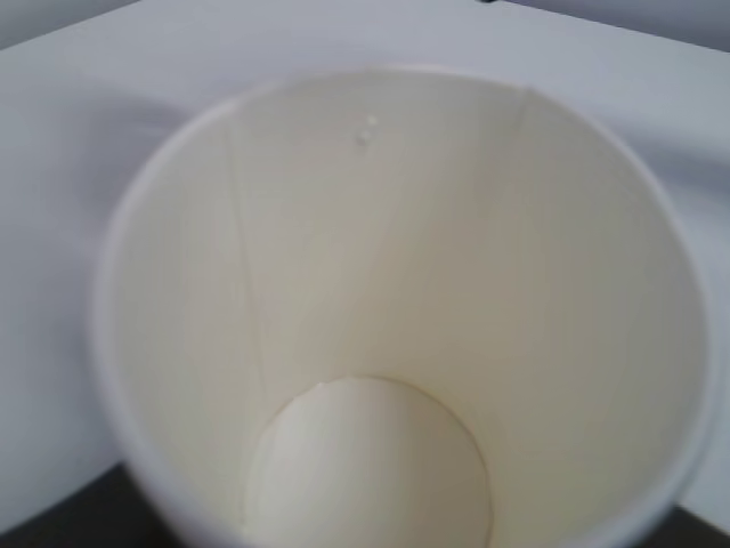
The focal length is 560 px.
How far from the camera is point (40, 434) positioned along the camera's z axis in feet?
0.575

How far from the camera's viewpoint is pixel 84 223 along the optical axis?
10.03 inches

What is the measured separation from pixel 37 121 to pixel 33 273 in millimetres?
133

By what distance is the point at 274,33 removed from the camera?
0.463 m

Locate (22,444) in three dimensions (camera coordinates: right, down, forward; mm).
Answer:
(-104, 58, 172)

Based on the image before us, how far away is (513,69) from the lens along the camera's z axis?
0.452 metres

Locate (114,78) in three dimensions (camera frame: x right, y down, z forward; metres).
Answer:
(-0.164, -0.116, 0.371)

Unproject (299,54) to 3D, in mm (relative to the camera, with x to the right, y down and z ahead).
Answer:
(-51, -155, 435)

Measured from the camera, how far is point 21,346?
20.0 cm

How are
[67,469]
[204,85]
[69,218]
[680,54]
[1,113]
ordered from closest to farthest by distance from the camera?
1. [67,469]
2. [69,218]
3. [1,113]
4. [204,85]
5. [680,54]

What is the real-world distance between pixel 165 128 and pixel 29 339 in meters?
0.161

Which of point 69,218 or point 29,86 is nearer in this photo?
point 69,218

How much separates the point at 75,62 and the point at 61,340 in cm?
25.8

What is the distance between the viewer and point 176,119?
33.5 cm

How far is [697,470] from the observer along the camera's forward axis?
0.188 m

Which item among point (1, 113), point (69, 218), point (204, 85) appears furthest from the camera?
point (204, 85)

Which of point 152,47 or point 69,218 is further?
point 152,47

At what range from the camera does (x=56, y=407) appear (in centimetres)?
18.3

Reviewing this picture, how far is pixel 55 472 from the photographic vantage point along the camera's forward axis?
16.7cm

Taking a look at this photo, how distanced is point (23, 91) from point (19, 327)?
20.4cm

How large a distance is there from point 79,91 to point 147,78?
44mm

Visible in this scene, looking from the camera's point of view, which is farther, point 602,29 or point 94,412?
point 602,29

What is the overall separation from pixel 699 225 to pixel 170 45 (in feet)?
1.223
